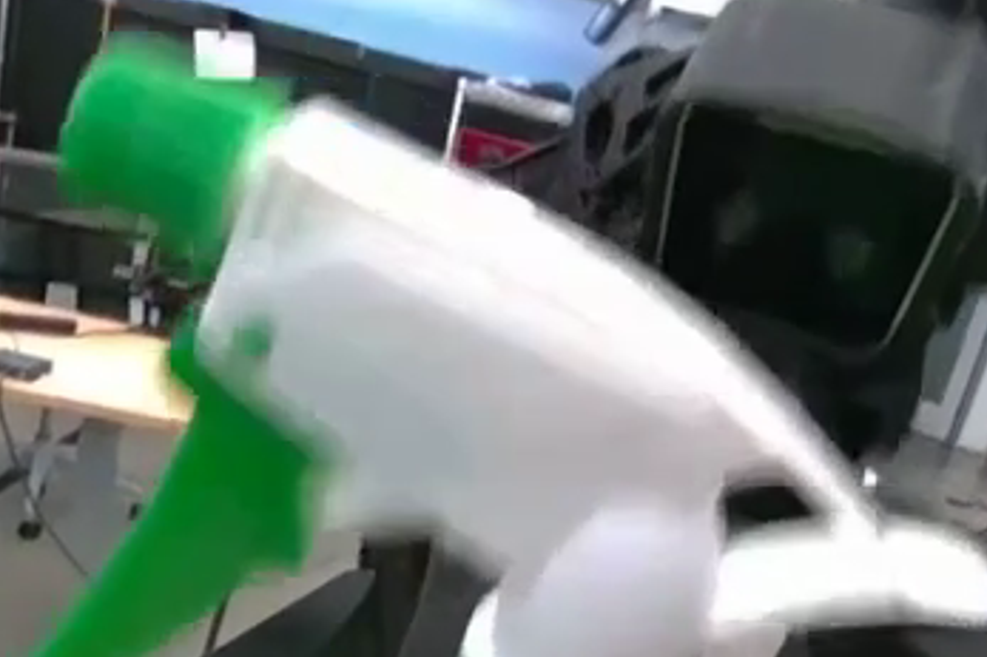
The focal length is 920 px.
Query: With only rightward moves allowed in the camera's view, which of the green nozzle cap at pixel x=166, y=126 or the green spray bottle at pixel x=459, y=379 should be moved to close the gap between them?
Result: The green nozzle cap
Query: If this photo were mirrored left to right, would the green nozzle cap at pixel x=166, y=126 end up on the right half?
Result: Yes
